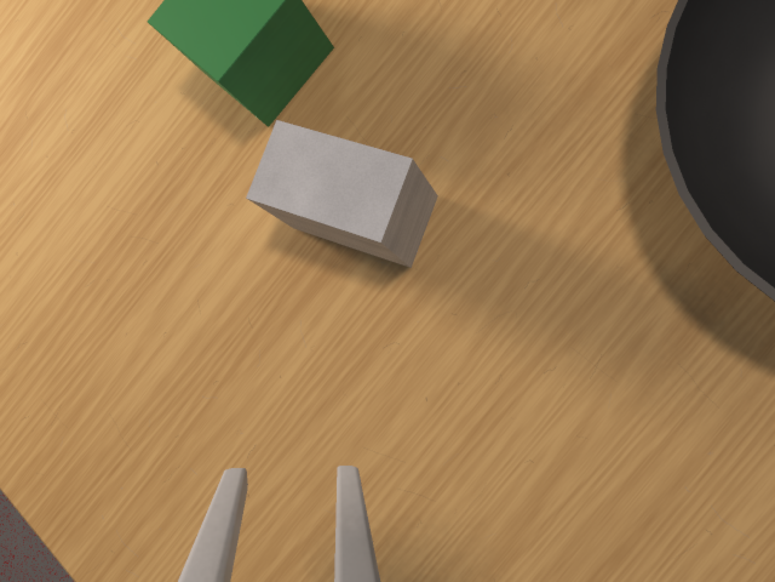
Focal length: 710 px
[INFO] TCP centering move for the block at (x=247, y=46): 0.030 m left and 0.041 m up
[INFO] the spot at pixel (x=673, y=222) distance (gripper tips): 0.209 m
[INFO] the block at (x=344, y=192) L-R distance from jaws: 0.007 m right
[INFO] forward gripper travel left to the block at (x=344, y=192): 0.161 m
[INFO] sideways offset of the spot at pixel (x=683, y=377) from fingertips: 0.131 m right
